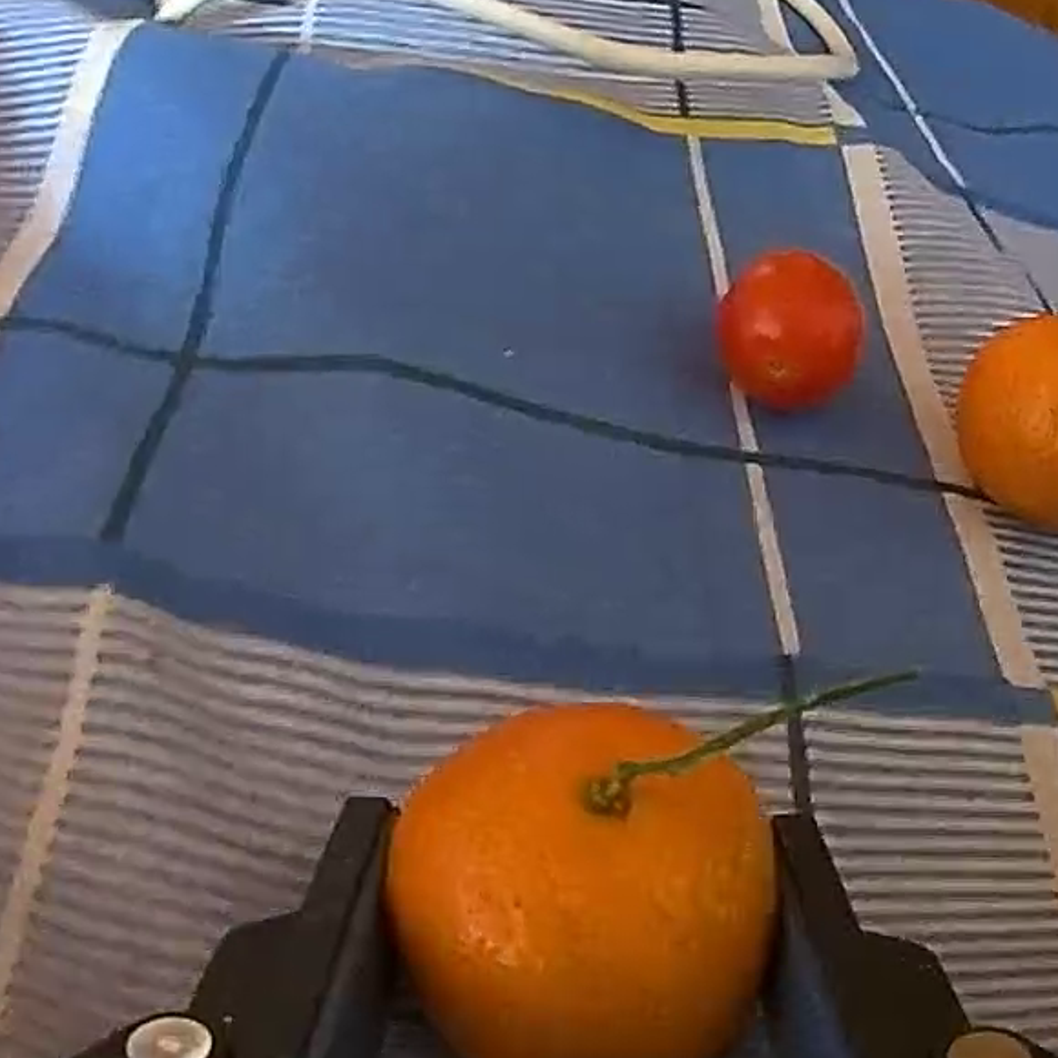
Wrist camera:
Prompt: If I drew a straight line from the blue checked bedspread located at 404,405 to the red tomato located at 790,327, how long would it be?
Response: Around 6.5 cm, point to point.

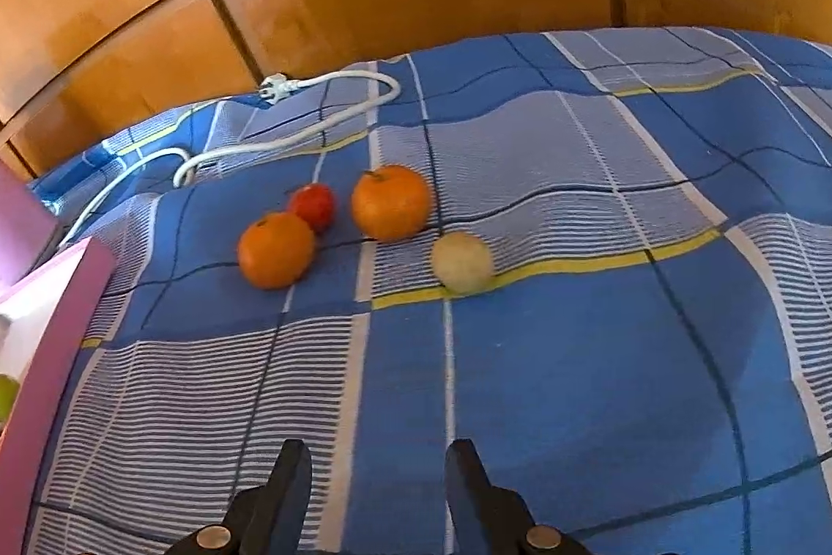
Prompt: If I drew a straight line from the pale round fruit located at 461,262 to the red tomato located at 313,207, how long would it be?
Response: Around 9.9 cm, point to point.

